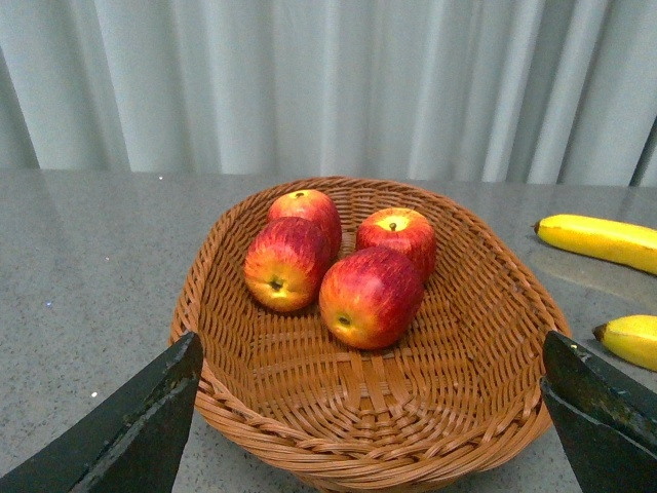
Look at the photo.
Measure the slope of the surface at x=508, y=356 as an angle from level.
approximately 59 degrees
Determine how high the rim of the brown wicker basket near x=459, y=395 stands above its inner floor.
approximately 6 cm
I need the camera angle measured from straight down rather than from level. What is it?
approximately 61 degrees
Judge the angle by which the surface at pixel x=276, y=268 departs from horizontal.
approximately 85 degrees
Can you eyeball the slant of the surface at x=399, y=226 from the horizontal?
approximately 8 degrees
